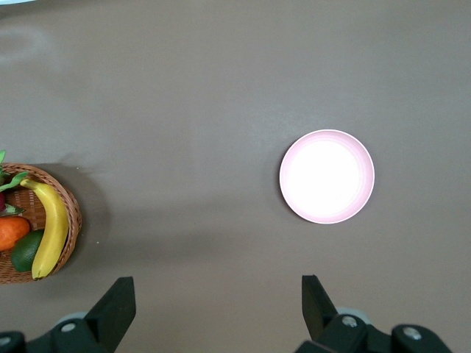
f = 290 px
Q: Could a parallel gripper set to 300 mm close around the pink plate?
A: Yep
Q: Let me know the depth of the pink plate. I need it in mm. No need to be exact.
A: 606 mm
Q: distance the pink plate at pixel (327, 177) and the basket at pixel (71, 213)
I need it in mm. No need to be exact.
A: 528 mm
